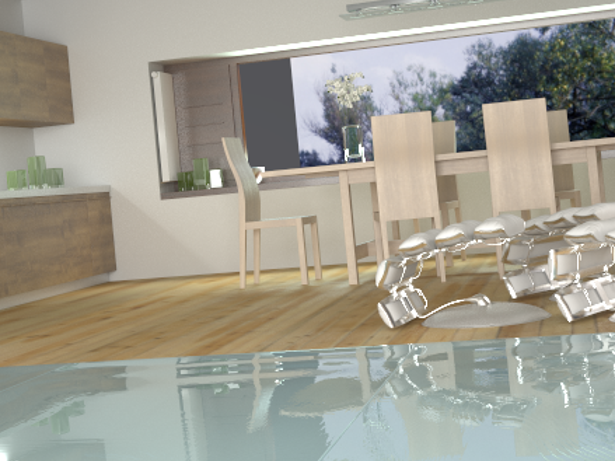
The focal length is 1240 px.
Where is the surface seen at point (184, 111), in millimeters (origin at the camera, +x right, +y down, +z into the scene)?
(-1050, -1014, 10501)

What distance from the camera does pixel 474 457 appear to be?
2836 millimetres

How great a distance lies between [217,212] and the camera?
1011 cm

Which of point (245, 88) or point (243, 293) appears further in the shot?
point (245, 88)

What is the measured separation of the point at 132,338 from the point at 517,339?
6.51ft

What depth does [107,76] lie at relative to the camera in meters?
10.2

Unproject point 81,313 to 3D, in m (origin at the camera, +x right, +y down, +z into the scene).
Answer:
(-1.37, 0.50, 7.48)

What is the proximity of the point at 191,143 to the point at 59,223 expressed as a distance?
170 centimetres

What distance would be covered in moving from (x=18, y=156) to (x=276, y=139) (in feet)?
7.05

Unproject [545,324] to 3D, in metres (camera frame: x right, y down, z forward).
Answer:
(0.95, 0.37, 5.07)

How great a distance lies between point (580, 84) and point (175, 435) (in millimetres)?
7184

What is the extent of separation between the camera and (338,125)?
10.3 m

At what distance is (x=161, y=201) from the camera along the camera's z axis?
10199 mm

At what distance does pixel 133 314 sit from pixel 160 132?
3375 millimetres

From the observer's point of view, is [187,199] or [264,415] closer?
[264,415]

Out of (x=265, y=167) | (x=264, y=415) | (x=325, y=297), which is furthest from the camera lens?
(x=265, y=167)

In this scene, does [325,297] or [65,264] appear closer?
[325,297]

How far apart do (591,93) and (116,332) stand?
514cm

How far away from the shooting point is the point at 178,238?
33.4 ft

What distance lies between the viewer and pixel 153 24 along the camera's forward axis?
10.1m

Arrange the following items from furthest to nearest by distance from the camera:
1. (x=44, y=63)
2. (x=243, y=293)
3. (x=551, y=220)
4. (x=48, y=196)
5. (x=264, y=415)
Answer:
(x=44, y=63), (x=48, y=196), (x=243, y=293), (x=551, y=220), (x=264, y=415)

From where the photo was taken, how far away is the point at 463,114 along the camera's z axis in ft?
33.1

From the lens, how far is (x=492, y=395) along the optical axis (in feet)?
11.7
